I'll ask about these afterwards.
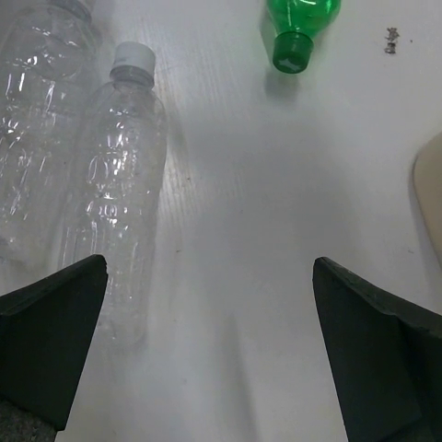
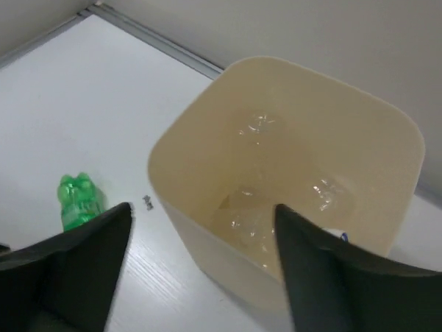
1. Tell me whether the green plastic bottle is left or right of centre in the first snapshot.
right
